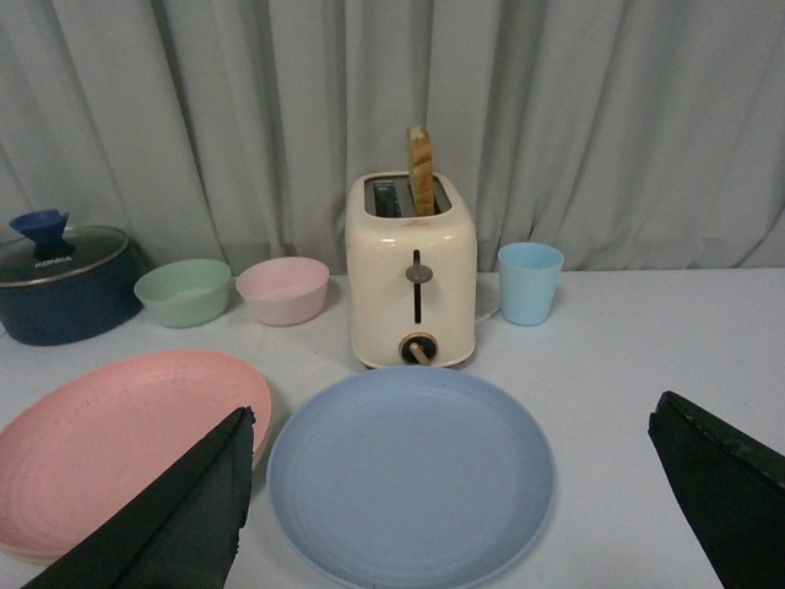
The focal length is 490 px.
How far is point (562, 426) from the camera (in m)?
0.453
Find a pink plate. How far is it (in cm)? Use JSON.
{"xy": [99, 438], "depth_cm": 44.7}
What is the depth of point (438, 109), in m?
0.571
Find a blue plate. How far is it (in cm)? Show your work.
Pixel: (410, 477)
Edge pixels: (268, 477), (553, 477)
Size in pixels = 553 − 268 = 285 px
Actual size ≈ 22.2 cm
Depth = focal length × actual size ÷ size in pixels = 490 × 22.2 ÷ 285 = 38.2 cm
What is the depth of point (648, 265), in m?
0.714
